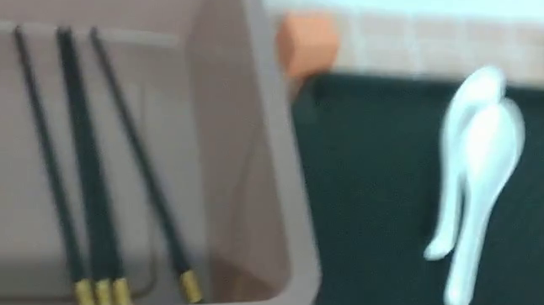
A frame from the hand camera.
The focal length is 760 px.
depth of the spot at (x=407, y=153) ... 52.3 centimeters
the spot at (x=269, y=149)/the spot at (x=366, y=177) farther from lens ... The spot at (x=366, y=177)
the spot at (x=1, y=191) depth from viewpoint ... 43.9 centimeters
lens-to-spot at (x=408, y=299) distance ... 45.6 centimeters
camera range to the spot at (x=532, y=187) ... 53.0 centimeters
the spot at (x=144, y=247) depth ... 44.1 centimeters
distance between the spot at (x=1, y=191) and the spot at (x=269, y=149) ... 16.3 centimeters
